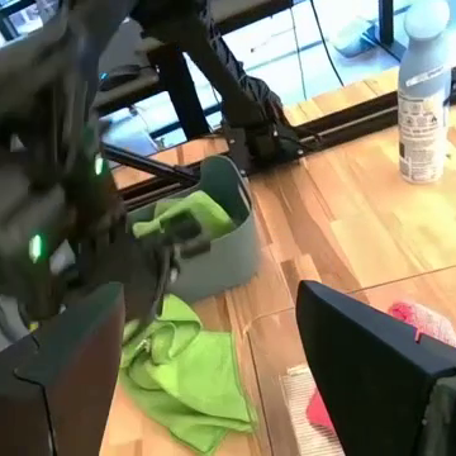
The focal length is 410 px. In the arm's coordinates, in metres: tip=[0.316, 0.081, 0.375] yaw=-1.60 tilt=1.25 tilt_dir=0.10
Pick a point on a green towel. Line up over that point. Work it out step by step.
Green towel: pixel (179, 378)
Spot straight below the gripper: below the image
Gap right in the image ≈ -0.143 m
Gap up in the image ≈ 0.183 m
Image right, in the arm's axes = (cos(yaw), sin(yaw)) = (cos(-1.60), sin(-1.60)) = (-0.029, -1.000)
Image up, in the arm's axes = (-sin(yaw), cos(yaw)) = (1.000, -0.029)
Move = gap right × image right + gap up × image up = -0.143 × (-0.029, -1.000) + 0.183 × (1.000, -0.029) = (0.187, 0.138) m
Goal = tip + move = (0.316, 0.081) + (0.187, 0.138) = (0.503, 0.219) m
Length of the move = √(0.187² + 0.138²) = 0.232 m
Already lined up (within 0.02 m)? 0.232 ≥ 0.02, so no
